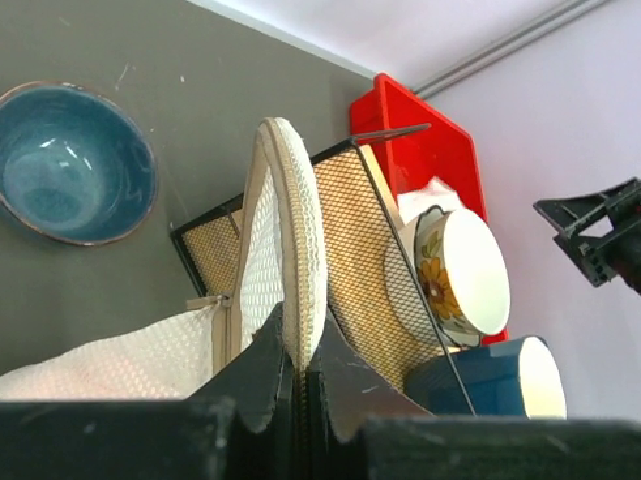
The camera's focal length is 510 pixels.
Please verify whether the lens is less than 43 inches from the point at (589, 401).
(1) Yes (2) No
1
Tell me how far into the scene the point at (256, 51) sits, measured from the camera.
(1) 28 inches (2) 55 inches
1
Report the depth value at the point at (362, 94).
(1) 35 inches (2) 8 inches (3) 13 inches (4) 22 inches
1
distance from camera to the point at (101, 155)?
(1) 28 inches (2) 18 inches (3) 12 inches (4) 8 inches
2
Could you check which is nearer to the camera, the point at (11, 163) or the point at (537, 30)?
(1) the point at (11, 163) (2) the point at (537, 30)
1
Depth estimate for the point at (599, 342), please.
(1) 60 inches (2) 34 inches
2
